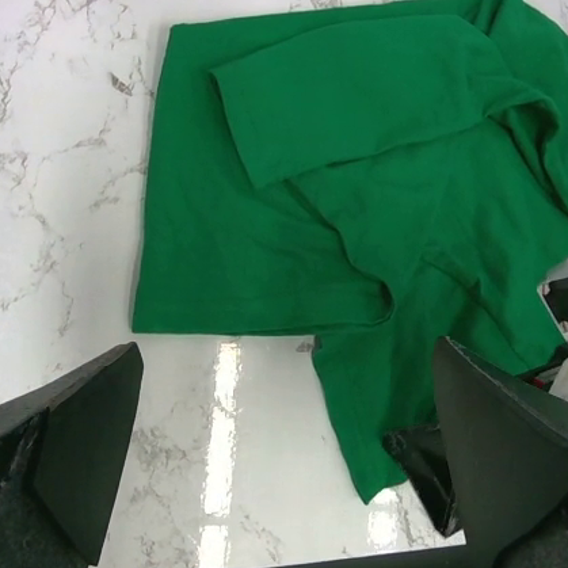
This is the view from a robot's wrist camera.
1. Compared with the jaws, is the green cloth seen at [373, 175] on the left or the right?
right
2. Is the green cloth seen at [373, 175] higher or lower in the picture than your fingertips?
higher
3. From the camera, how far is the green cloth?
14.3 inches
